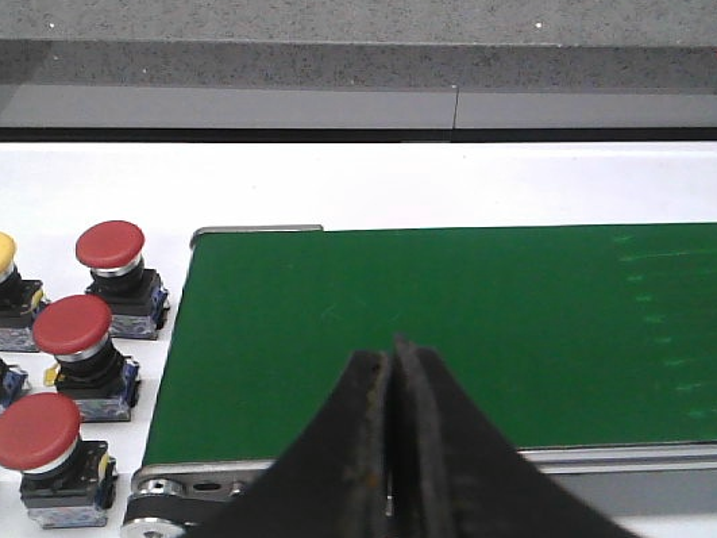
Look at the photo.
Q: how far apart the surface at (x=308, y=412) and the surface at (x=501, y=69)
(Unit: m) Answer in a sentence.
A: I get 0.342 metres.
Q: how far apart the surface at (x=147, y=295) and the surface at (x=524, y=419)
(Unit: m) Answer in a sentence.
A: I get 0.241 metres.
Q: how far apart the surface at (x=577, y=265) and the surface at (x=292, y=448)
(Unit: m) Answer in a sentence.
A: I get 0.332 metres.
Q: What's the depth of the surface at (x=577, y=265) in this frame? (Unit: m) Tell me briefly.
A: Depth: 0.381 metres.
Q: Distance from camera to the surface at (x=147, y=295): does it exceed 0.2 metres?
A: yes
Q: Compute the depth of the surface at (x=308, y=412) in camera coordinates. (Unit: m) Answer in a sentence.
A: It's roughly 0.319 metres from the lens.
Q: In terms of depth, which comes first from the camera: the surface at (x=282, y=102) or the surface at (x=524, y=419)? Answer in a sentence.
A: The surface at (x=524, y=419) is nearer.
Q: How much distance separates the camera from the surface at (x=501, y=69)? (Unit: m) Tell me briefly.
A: Looks like 0.529 metres.
